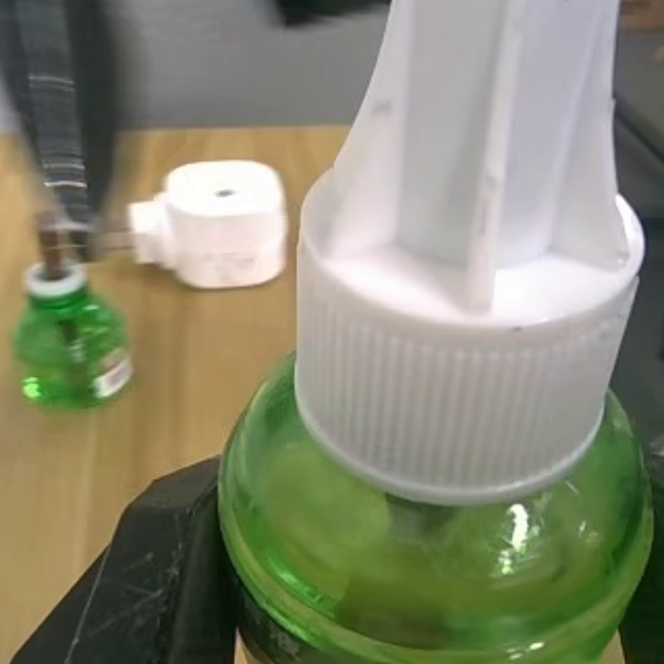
Suppose the tall white ribbed cap at pixel [469, 258] stays put and the bottle at pixel [69, 341] is blown toward it. Would the bottle at pixel [69, 341] drift to the right in the photo?

Yes.

In a depth map coloured red for near and blue for far, would the bottle at pixel [69, 341] be bluer than the tall white ribbed cap at pixel [469, 258]?

Yes.

After releasing the bottle at pixel [69, 341], which way in the camera image should the wrist move to get to the tall white ribbed cap at pixel [469, 258], right or left?

Right.

